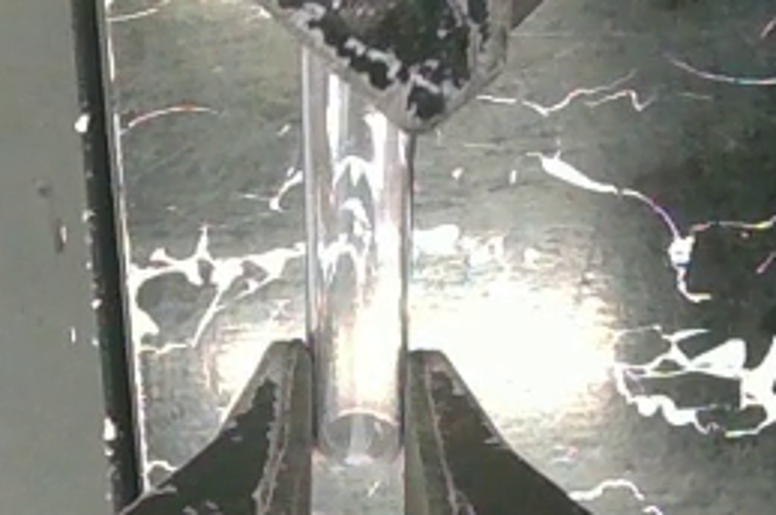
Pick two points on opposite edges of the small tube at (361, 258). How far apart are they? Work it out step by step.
Real span ≈ 1.2 cm
Edge pixels: (307, 258), (408, 258)
Span in the image = 408 − 307 = 101 px
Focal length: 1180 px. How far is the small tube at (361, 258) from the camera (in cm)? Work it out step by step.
Depth = focal length × real span ÷ span in the image = 1180 × 1.2 ÷ 101 = 14.0 cm
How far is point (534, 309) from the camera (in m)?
0.287
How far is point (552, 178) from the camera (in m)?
0.285
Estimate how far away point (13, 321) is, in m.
0.333
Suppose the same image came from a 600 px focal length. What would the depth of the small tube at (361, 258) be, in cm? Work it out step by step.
Depth = focal length × real span ÷ span in the image = 600 × 1.2 ÷ 101 = 7.1 cm
